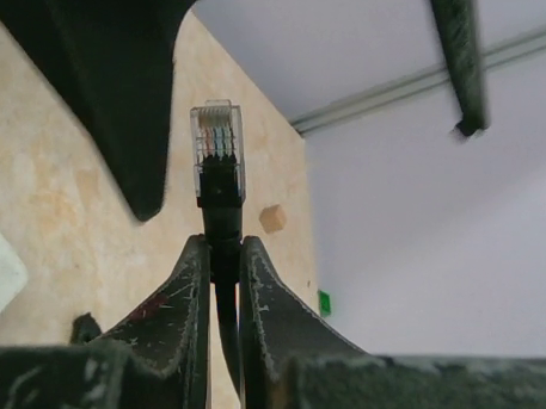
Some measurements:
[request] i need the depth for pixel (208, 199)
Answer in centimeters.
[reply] roughly 12.6 centimeters
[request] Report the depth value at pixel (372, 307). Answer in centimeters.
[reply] roughly 77.9 centimeters
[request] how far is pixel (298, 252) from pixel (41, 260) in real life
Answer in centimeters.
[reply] roughly 46.1 centimeters
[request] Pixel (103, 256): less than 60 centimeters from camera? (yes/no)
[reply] yes
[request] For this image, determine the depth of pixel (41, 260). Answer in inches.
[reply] roughly 13.8 inches
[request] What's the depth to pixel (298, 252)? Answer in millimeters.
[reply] roughly 766 millimeters
